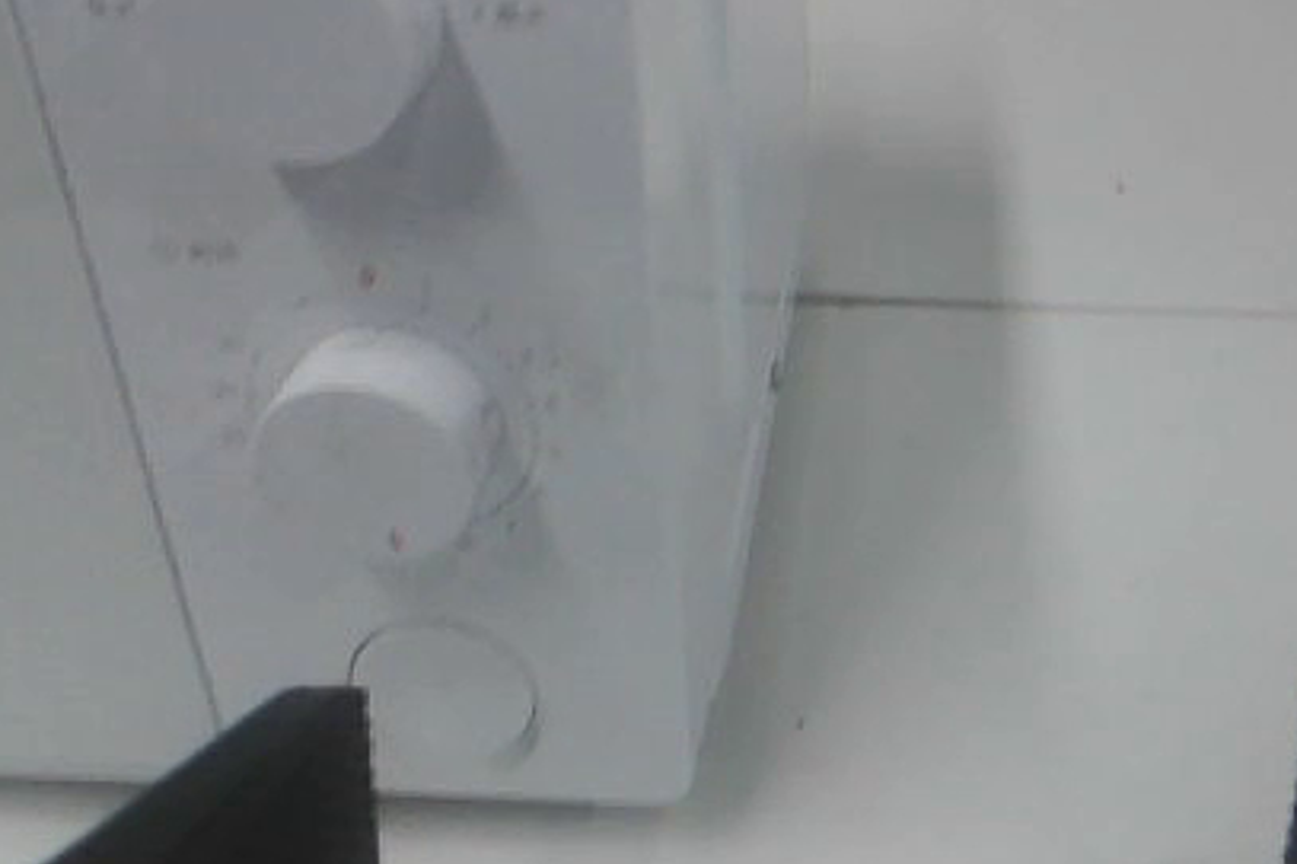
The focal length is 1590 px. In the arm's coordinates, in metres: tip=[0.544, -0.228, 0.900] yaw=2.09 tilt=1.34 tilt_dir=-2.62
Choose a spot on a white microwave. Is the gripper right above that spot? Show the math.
White microwave: pixel (307, 65)
Going straight down, the gripper lands: below the image
Error right in the image ≈ -0.072 m
Error up in the image ≈ 0.129 m
Image right, in the arm's axes = (cos(yaw), sin(yaw)) = (cos(2.09), sin(2.09)) = (-0.496, 0.868)
Image up, in the arm's axes = (-sin(yaw), cos(yaw)) = (-0.868, -0.496)
Move = error right × image right + error up × image up = -0.072 × (-0.496, 0.868) + 0.129 × (-0.868, -0.496) = (-0.076, -0.126) m
New position = tip + move = (0.544, -0.228) + (-0.076, -0.126) = (0.468, -0.354) m
Length of the move = √((-0.076)² + (-0.126)²) = 0.147 m
Lined up (within 0.02 m)? 0.147 ≥ 0.02, so no
